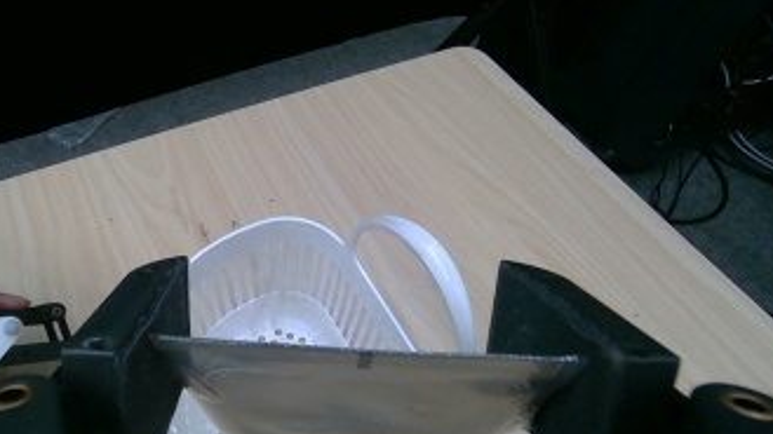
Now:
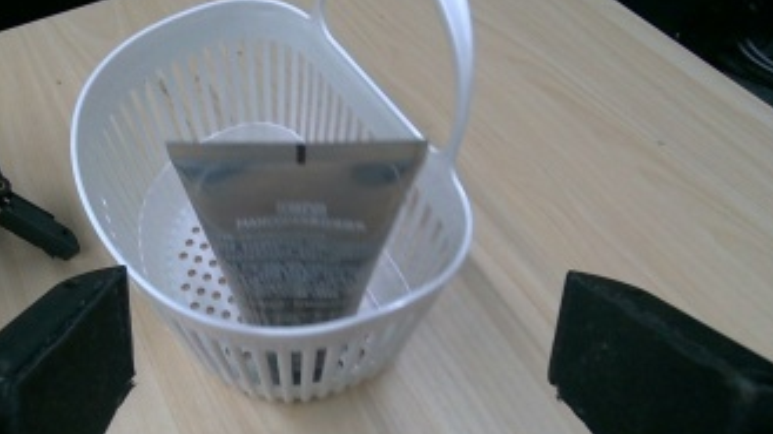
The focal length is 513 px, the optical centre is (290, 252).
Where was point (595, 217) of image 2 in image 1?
hidden
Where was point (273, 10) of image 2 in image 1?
[313, 229]
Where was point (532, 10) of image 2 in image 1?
[531, 170]
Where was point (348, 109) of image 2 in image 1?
[371, 319]
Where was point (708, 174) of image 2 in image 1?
[676, 348]
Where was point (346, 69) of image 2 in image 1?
[372, 295]
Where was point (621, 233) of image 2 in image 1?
hidden
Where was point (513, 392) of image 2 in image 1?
out of view
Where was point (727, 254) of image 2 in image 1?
hidden
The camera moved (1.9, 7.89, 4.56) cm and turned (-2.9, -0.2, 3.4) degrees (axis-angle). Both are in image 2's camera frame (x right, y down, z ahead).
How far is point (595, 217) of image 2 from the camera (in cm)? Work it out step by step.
Match in image 1: hidden, so can't triangulate
Estimated depth: about 28.6 cm
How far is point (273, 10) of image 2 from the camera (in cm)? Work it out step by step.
Match in image 1: (313, 229)
Lens distortion: small
With the camera's turn undone = (313, 229) rotated by (2.9, 0.2, -3.4) degrees = (313, 202)
Shift in y = 202 - 10 = 192 px
Pixels from centre = 202 - 252 = -50 px
Depth = (focal length * move down - pixels from centre * move ahead) / shift = (513 * 7.89 - (-50) * 4.56) / 192 = (4047.57 - (-228)) / 192 = 4275.57 / 192 = 22.3 cm
